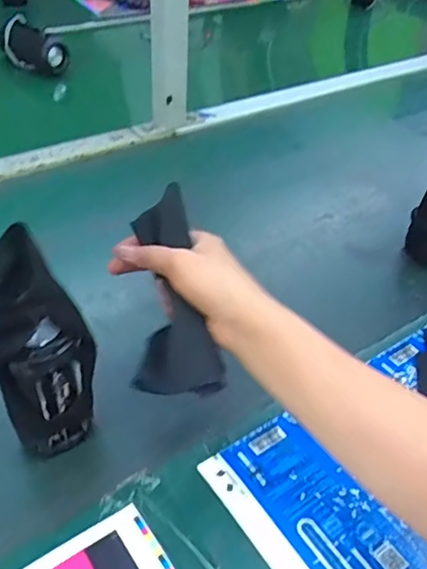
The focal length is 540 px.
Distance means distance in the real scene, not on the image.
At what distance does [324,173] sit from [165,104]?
260 mm

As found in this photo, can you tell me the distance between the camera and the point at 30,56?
0.969 metres

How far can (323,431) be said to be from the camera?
36.5 cm

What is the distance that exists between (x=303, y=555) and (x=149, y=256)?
0.247 meters

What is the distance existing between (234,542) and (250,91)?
1483 mm

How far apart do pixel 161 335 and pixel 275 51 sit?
1381 mm

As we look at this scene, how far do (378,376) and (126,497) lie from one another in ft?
0.688

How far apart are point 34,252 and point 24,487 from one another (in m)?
0.201

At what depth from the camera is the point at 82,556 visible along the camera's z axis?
374mm

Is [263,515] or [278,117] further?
[278,117]

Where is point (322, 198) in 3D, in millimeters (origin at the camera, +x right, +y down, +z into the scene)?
(149, -118, 739)

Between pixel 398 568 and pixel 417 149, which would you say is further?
pixel 417 149

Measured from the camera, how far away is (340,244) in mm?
667

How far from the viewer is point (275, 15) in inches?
57.30

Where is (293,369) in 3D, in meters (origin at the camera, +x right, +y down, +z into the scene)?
(0.055, 0.058, 0.369)

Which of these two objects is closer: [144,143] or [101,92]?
[144,143]

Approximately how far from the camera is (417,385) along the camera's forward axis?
19.95 inches

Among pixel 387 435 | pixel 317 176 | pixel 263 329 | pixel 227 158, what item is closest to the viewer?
pixel 387 435

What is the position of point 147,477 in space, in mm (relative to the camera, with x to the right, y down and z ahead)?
(-52, 152, 423)

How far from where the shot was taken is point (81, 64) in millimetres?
1433

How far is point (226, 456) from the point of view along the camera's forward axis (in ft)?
1.448

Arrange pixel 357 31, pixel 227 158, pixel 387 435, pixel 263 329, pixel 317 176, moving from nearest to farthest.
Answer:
pixel 387 435 → pixel 263 329 → pixel 317 176 → pixel 227 158 → pixel 357 31

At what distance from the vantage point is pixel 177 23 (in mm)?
742
